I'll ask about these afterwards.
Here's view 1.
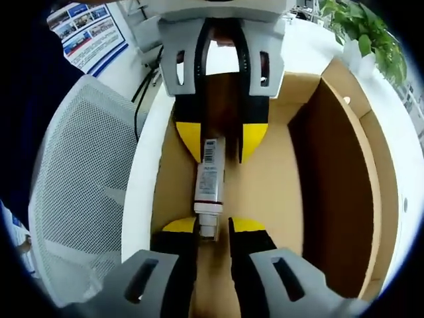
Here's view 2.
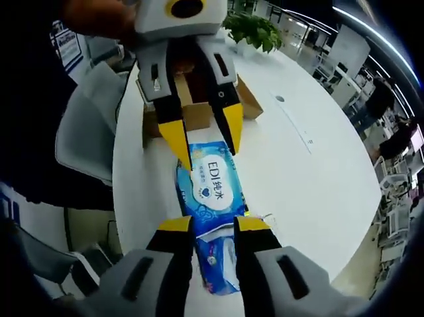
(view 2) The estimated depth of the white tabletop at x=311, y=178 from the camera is 33 centimeters.
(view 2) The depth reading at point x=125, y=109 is 39 centimeters.
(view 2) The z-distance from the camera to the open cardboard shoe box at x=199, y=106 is 29 centimeters.
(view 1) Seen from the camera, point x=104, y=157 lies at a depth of 19 centimeters.
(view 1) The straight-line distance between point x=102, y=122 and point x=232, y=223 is 26 centimeters.
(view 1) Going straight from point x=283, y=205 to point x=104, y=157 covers 28 centimeters.
